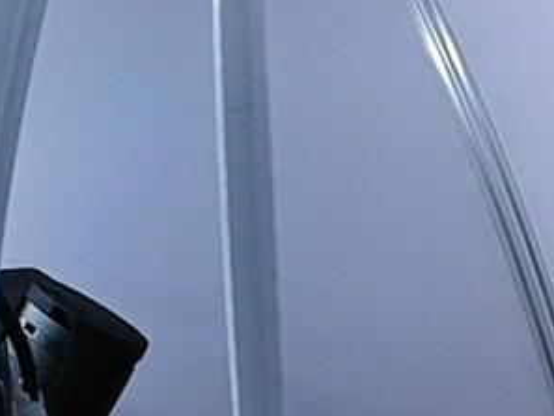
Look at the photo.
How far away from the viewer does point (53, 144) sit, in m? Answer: 0.542 metres
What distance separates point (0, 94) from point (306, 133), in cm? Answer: 59.4 centimetres
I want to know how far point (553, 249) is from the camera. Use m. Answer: 0.705 metres
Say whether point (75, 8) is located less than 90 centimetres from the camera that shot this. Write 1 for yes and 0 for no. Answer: 1
